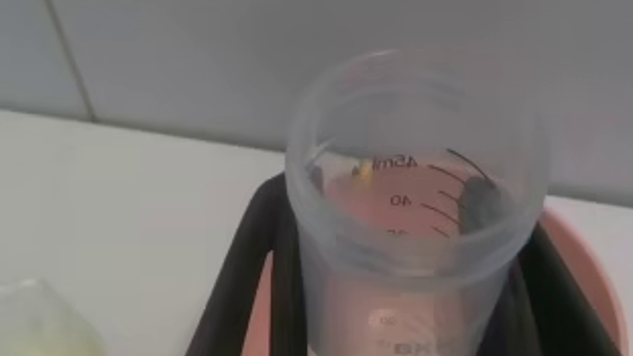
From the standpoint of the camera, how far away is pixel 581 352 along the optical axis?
85 mm

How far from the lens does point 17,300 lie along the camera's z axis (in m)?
0.227

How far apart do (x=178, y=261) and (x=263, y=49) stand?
119 millimetres

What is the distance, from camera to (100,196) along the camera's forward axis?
0.380m

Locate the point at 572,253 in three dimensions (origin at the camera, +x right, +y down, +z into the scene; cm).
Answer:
(10.3, 3.0, 26.2)

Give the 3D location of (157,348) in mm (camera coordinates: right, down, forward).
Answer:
(-76, 82, 313)

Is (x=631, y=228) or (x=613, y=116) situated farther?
(x=631, y=228)

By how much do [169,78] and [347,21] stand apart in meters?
0.113

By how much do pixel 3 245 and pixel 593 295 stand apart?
0.296 metres

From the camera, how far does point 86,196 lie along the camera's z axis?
14.97 inches

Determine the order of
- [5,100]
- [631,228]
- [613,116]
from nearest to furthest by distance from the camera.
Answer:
[613,116], [631,228], [5,100]

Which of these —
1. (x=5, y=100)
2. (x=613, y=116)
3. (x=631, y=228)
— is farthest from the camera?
(x=5, y=100)

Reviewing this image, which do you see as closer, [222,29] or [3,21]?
[222,29]

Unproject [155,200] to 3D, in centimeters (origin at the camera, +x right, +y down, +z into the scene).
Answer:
(-9.1, 1.3, 37.7)

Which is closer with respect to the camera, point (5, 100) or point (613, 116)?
point (613, 116)

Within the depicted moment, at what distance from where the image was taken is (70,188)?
38.4cm

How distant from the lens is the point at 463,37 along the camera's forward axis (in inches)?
12.39

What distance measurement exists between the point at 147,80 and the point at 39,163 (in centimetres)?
8.5

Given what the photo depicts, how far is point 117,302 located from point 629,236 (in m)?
0.275

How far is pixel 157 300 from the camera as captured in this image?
1.090 feet

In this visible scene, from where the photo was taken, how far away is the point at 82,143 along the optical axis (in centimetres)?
40.9

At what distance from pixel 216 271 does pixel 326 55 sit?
124 mm

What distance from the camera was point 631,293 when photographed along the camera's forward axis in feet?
1.088
